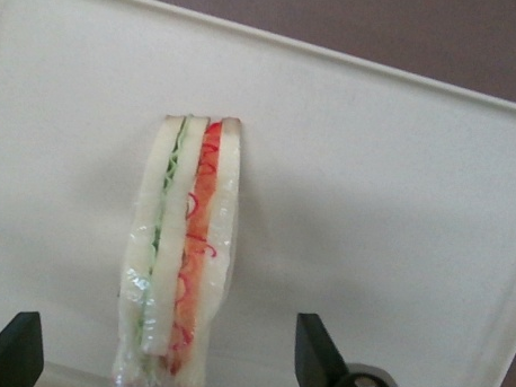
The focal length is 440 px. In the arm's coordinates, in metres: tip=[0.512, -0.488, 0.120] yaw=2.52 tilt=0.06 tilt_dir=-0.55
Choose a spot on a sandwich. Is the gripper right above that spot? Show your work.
Sandwich: pixel (178, 257)
Spot straight below the gripper: (184, 272)
Error right in the picture ≈ -0.002 m
Error up in the picture ≈ 0.007 m
Picture right, in the arm's axes = (cos(yaw), sin(yaw)) = (cos(2.52), sin(2.52)) = (-0.813, 0.582)
Picture up, in the arm's axes = (-sin(yaw), cos(yaw)) = (-0.582, -0.813)
Move = error right × picture right + error up × picture up = -0.002 × (-0.813, 0.582) + 0.007 × (-0.582, -0.813) = (-0.002, -0.007) m
Goal = tip + move = (0.512, -0.488) + (-0.002, -0.007) = (0.510, -0.495) m
Length of the move = √((-0.002)² + (-0.007)²) = 0.007 m
Lined up (within 0.02 m)? 0.007 < 0.02, so yes
